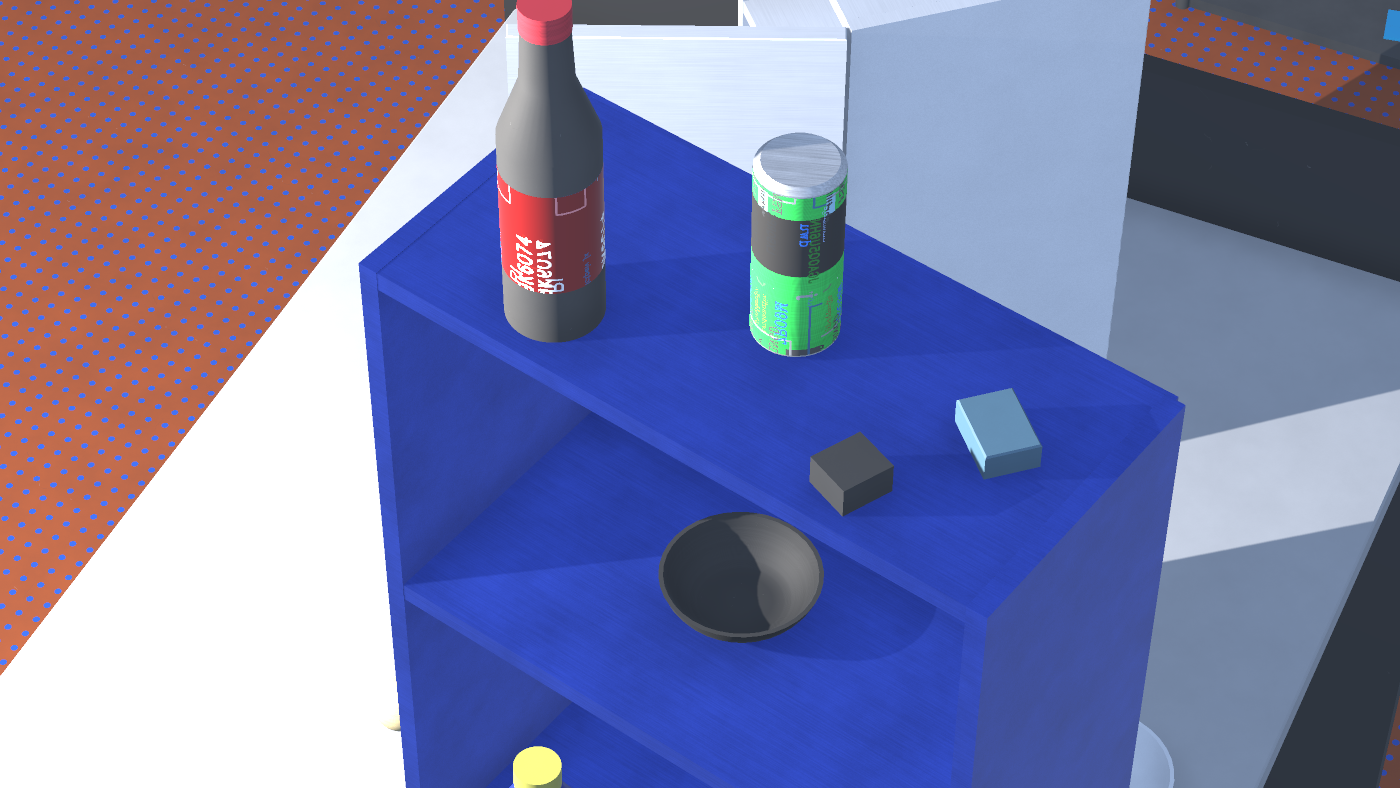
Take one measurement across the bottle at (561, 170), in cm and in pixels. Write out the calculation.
True span: about 5.9 cm
Opposite edges: (497, 172), (603, 169)
Span in the image = sqrt((603 - 497)^2 + (172 - 169)^2) = 106 px
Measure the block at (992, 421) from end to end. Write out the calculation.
True span: about 5.0 cm
Opposite edges: (979, 395), (1016, 471)
Span in the image = sqrt((1016 - 979)^2 + (471 - 395)^2) = 85 px
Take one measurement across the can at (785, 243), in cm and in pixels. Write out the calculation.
True span: about 5.2 cm
Opposite edges: (751, 243), (843, 245)
Span in the image = sqrt((843 - 751)^2 + (245 - 243)^2) = 92 px
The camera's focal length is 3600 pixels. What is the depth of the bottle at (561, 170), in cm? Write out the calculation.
Distance = focal length * true span / span in the image = 3600 * 5.9 / 106 = 200.4 cm
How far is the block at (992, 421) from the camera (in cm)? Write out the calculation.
Distance = focal length * true span / span in the image = 3600 * 5.0 / 85 = 211.8 cm
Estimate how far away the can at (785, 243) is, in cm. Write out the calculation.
Distance = focal length * true span / span in the image = 3600 * 5.2 / 92 = 203.5 cm
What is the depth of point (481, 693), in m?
2.501
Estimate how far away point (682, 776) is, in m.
2.583
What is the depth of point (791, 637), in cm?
230.5
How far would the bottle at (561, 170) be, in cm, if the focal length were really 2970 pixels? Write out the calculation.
Distance = focal length * true span / span in the image = 2970 * 5.9 / 106 = 165.3 cm
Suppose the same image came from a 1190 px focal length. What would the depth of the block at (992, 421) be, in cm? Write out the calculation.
Distance = focal length * true span / span in the image = 1190 * 5.0 / 85 = 70.0 cm
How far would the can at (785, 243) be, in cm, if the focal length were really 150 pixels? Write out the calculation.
Distance = focal length * true span / span in the image = 150 * 5.2 / 92 = 8.5 cm
